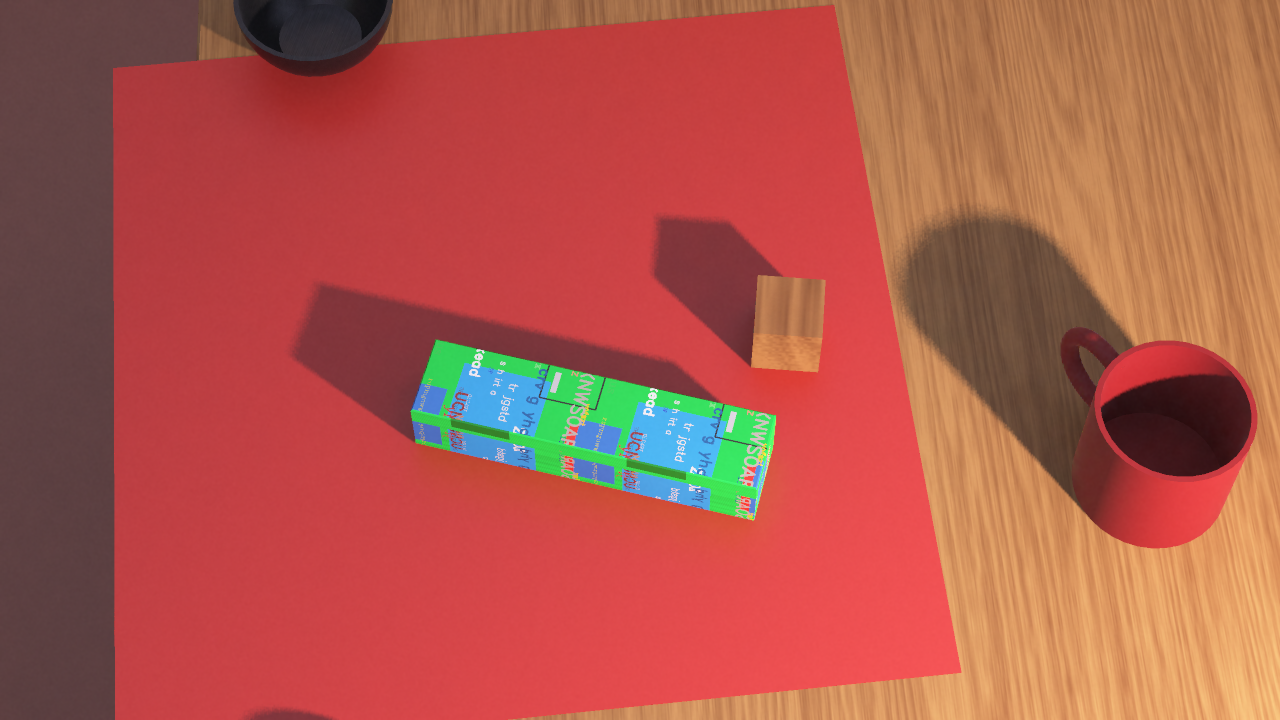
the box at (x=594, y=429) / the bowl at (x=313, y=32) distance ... 1 ft
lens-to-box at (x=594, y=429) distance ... 4 ft
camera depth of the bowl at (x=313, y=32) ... 5 ft
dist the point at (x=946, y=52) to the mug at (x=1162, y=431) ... 1 ft
